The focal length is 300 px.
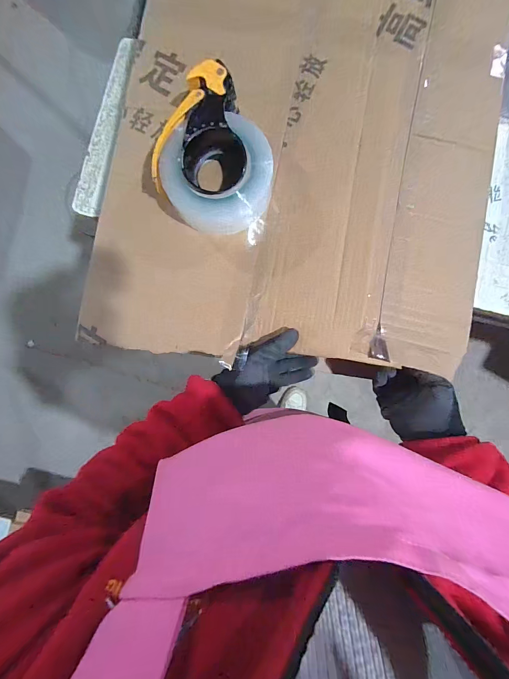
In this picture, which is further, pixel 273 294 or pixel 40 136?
pixel 40 136

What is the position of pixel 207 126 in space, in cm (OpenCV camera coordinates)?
(-5.7, -25.6, 36.2)

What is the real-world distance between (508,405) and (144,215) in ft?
4.999

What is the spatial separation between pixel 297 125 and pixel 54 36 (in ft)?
6.768

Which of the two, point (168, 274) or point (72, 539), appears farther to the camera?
point (168, 274)

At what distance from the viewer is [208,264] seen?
1.323 ft

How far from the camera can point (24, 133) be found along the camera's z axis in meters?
1.601

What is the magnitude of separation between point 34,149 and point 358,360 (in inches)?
82.68

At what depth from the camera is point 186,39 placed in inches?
17.10

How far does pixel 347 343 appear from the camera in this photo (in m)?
0.371

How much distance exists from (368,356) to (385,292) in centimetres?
8.9

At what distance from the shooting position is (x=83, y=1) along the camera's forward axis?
5.282ft

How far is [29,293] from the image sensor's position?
1.227 m

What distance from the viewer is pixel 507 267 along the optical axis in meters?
0.573

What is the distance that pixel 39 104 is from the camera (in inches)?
62.72

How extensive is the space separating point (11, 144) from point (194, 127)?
69.58 inches

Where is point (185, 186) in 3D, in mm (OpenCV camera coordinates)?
(-85, -190, 373)

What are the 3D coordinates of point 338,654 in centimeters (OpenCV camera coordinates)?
(3.7, 14.0, 13.4)

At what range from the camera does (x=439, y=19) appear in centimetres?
42.5

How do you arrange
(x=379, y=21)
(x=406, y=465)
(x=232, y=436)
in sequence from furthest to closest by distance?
(x=379, y=21), (x=232, y=436), (x=406, y=465)

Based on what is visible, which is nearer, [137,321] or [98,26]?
[137,321]

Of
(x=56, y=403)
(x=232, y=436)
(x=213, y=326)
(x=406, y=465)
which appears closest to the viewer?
(x=406, y=465)

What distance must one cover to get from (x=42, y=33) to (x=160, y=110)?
6.410 ft
